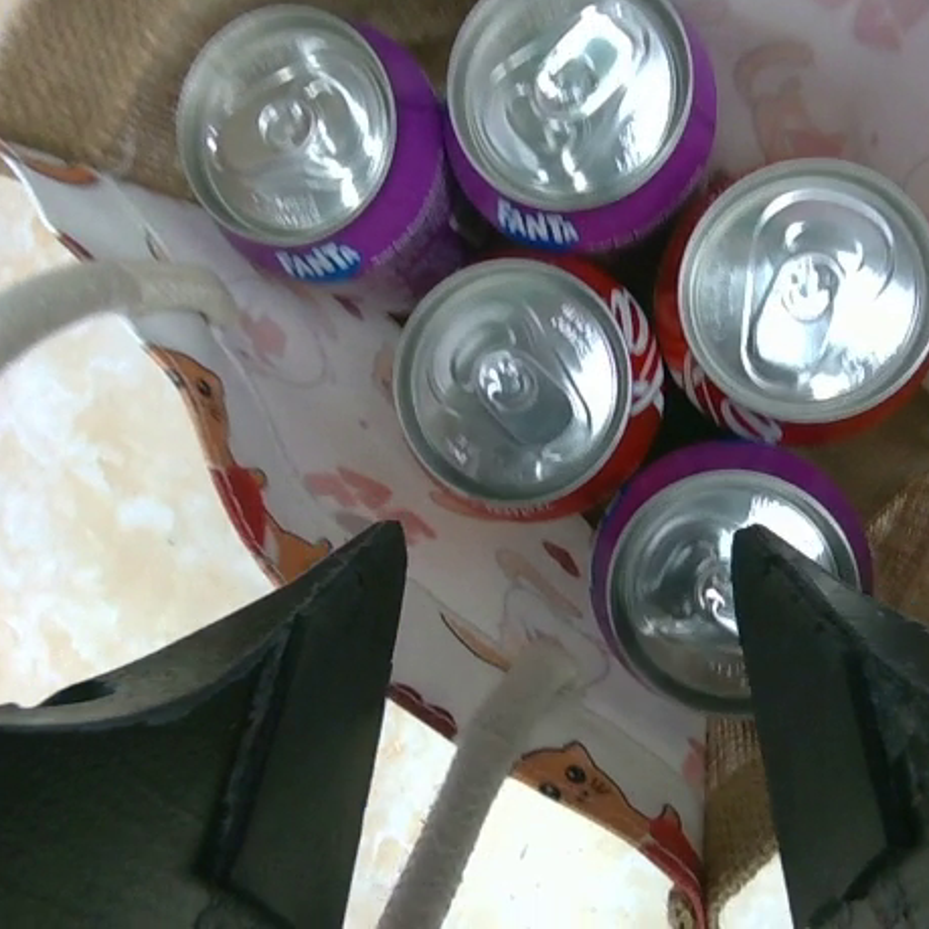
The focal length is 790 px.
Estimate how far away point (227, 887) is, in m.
0.075
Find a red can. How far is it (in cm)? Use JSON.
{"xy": [529, 367], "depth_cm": 17.3}
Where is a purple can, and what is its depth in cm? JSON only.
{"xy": [579, 77], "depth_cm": 17.0}
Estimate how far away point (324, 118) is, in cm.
17.6
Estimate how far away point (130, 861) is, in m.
0.061
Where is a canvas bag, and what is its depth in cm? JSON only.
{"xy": [90, 73], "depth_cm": 16.1}
